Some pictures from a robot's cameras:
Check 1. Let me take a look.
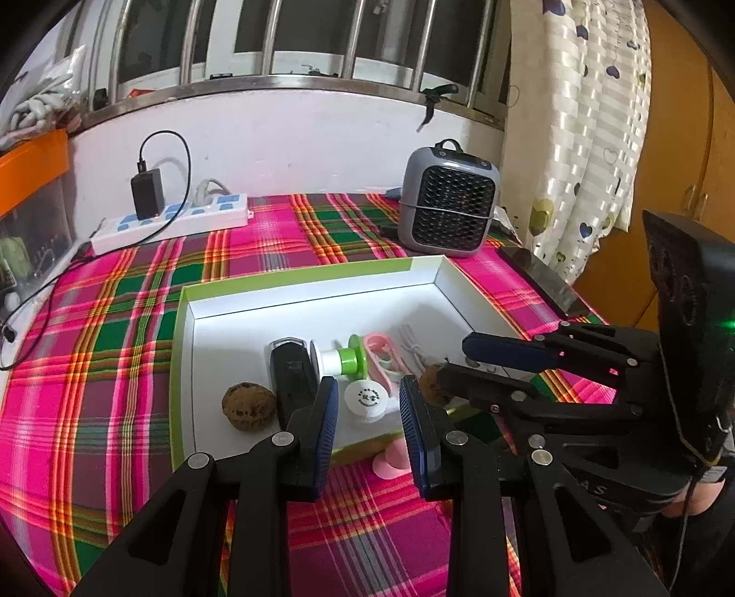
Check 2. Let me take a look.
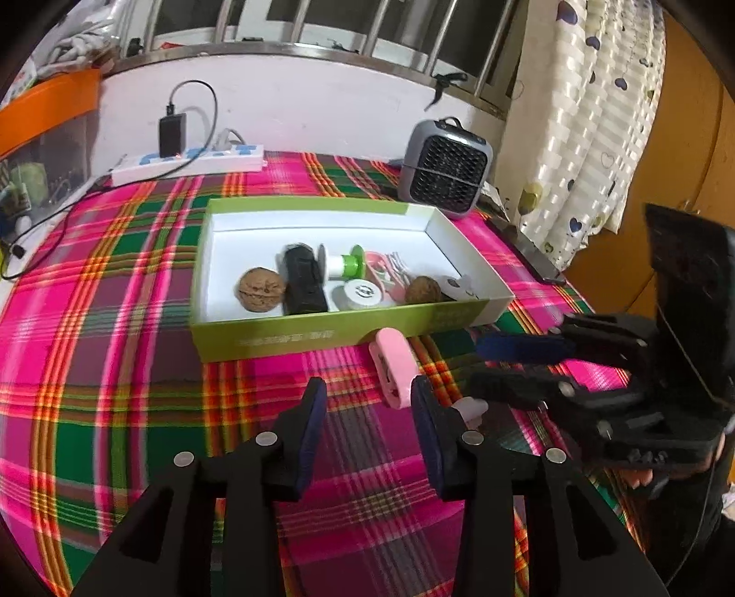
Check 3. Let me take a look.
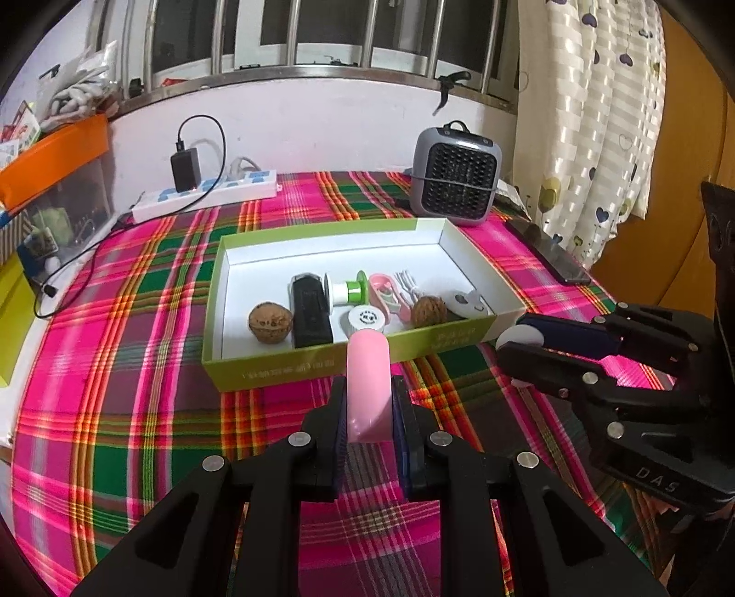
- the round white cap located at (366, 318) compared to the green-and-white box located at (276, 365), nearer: green-and-white box
